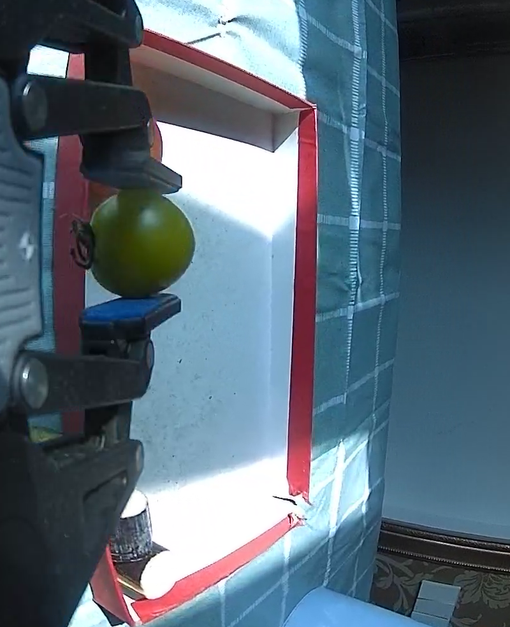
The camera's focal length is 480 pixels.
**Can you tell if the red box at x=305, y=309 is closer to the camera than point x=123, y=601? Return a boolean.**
false

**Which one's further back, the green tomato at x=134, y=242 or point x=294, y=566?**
point x=294, y=566

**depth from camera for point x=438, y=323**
109.1 centimetres

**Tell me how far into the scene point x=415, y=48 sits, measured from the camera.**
114.0 centimetres

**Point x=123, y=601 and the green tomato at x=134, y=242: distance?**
20.2 centimetres

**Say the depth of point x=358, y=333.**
51.6 centimetres

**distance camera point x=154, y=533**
27.8 centimetres

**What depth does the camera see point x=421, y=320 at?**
111.5 centimetres

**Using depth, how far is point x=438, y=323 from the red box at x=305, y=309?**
84.2 centimetres

